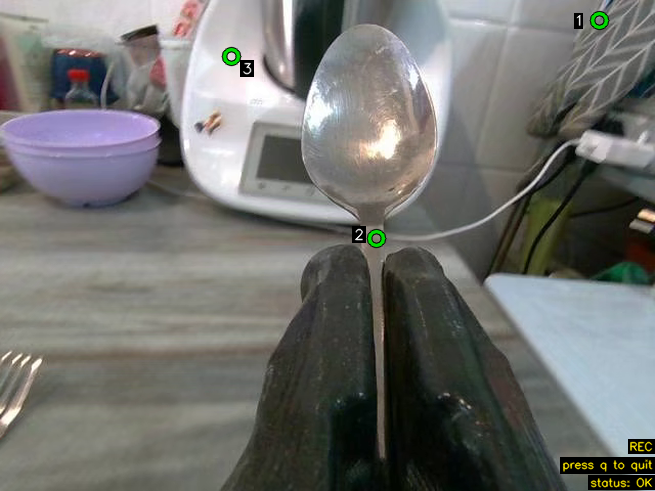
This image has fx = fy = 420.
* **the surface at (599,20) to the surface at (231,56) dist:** 0.479 m
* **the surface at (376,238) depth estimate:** 0.116 m
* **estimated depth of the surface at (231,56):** 0.471 m
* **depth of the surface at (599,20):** 0.544 m
